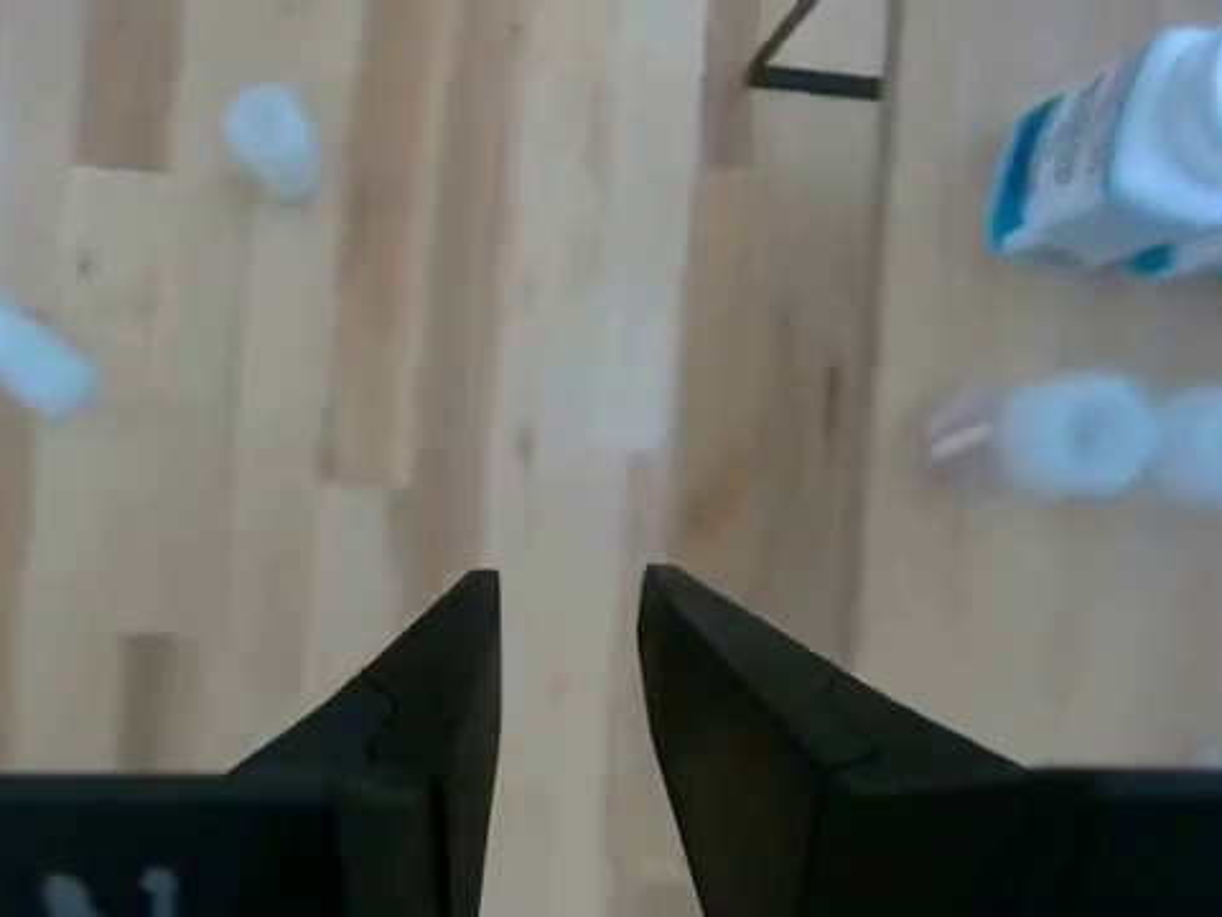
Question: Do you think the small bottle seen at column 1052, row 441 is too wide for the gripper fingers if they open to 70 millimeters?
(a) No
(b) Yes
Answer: a

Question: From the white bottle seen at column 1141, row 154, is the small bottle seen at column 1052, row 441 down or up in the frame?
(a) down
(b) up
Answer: a

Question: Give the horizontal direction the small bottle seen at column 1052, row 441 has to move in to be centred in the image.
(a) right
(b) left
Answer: b

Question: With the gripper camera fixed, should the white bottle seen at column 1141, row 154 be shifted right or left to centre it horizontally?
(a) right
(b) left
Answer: b

